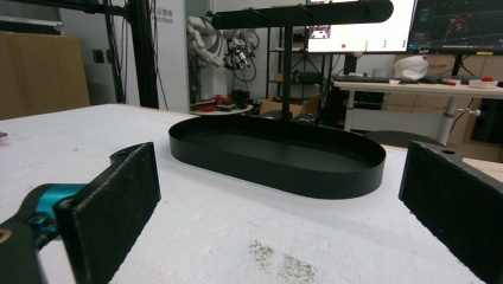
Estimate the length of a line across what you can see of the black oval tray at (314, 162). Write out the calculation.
Actual span ~ 25.2 cm
Edges: (169, 138), (381, 172)
Span in the image = sqrt((381 - 169)**2 + (172 - 138)**2) = 215 px
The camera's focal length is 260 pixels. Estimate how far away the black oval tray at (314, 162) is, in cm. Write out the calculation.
Distance = focal length * actual span / span in the image = 260 * 25.2 / 215 = 30.5 cm
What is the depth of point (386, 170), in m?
0.316
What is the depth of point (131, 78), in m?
1.739
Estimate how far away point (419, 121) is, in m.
1.689
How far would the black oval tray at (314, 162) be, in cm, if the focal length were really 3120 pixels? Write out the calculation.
Distance = focal length * actual span / span in the image = 3120 * 25.2 / 215 = 365.7 cm
